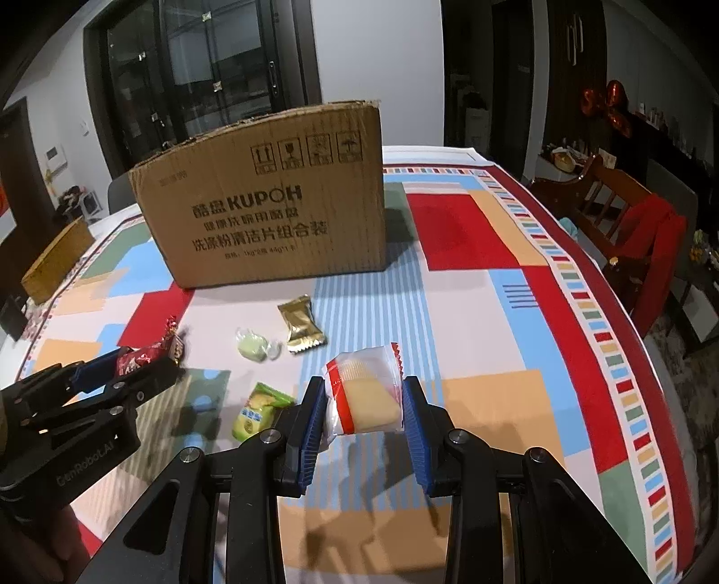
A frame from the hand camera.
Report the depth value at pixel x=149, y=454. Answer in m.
0.145 metres
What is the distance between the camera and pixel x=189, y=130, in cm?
116.2 centimetres
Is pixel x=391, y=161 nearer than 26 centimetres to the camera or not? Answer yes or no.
no
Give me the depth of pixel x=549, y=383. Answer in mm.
167 millimetres
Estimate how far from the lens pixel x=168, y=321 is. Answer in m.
0.217 metres
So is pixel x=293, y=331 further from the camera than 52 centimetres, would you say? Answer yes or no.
no
